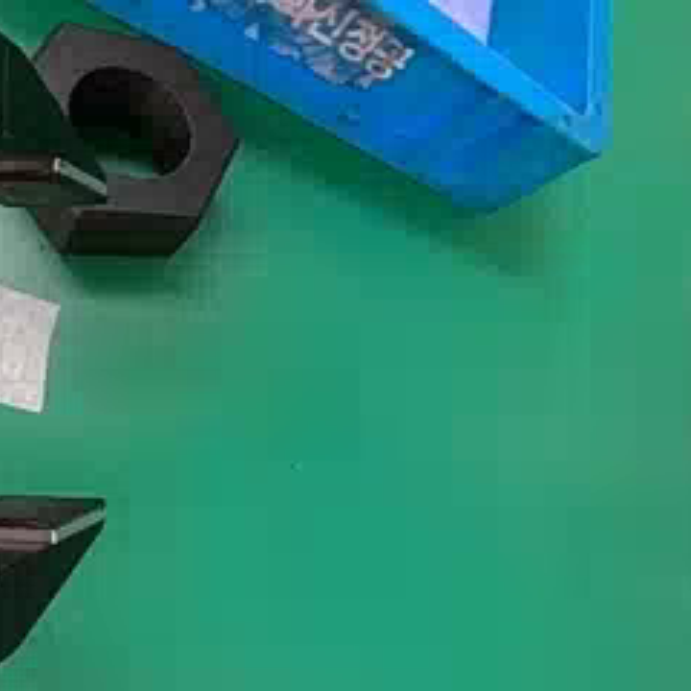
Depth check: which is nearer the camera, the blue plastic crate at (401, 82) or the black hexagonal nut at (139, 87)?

the black hexagonal nut

